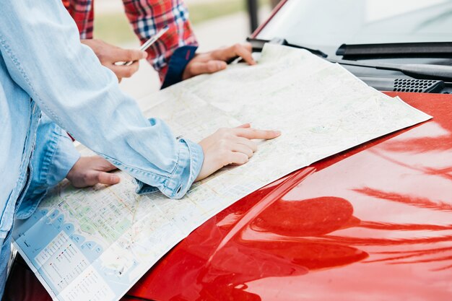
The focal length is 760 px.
**Measure how far the air vent grille near (415, 85) and the surface at (372, 34) are from each other.**
About 0.34 m.

**Straight-line distance, the surface at (252, 97) to the surface at (45, 253)?**
About 0.81 m.

**Tell me the distance from the camera to the air vent grille near (415, 85).**
About 2.19 m.

**How far is the surface at (372, 34) from me, looking through this camera?**
About 2.46 m.

**Check whether the distance from the camera to the surface at (371, 45) exceeds 3.5 m.**
No.

